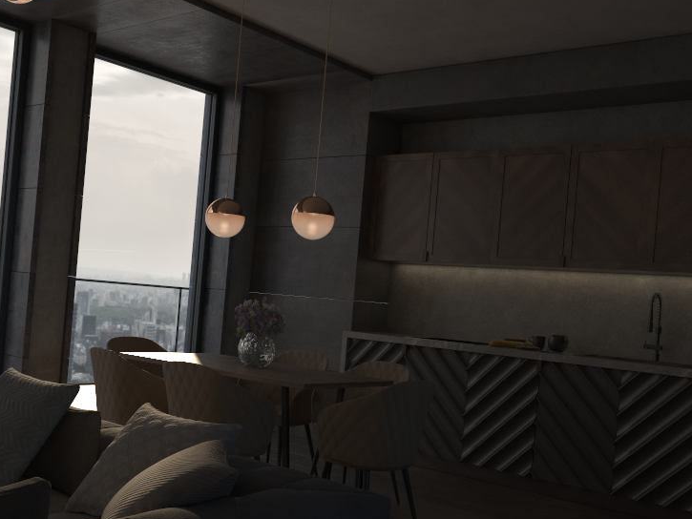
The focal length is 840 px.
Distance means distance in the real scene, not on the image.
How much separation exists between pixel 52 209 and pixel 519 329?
360cm

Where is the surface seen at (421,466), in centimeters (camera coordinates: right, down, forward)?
(56, 155, 628)

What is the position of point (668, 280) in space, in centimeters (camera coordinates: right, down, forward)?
(221, 14, 587)

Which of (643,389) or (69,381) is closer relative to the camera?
(643,389)

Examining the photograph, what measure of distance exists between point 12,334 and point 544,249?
12.6ft

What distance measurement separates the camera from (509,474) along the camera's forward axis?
5.84m

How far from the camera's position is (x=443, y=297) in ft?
22.8

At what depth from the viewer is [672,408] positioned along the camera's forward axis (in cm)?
523

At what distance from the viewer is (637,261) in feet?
18.6

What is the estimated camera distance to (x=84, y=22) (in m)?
5.99

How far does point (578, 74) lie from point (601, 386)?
2124 mm

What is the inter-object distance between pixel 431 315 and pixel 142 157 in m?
2.73

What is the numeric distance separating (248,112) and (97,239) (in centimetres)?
184

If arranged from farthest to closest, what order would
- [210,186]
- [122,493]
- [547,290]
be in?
1. [210,186]
2. [547,290]
3. [122,493]

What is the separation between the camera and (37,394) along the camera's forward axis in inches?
126

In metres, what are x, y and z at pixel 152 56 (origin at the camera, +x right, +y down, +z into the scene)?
(-1.55, -1.62, 6.74)

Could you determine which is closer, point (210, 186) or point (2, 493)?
point (2, 493)

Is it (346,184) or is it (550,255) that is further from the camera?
(346,184)

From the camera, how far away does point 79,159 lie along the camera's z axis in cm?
616

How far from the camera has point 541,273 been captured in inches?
254

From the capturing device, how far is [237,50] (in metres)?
6.39

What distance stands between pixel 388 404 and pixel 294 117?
406 centimetres

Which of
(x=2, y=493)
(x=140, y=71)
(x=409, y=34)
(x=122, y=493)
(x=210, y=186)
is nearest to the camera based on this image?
(x=2, y=493)
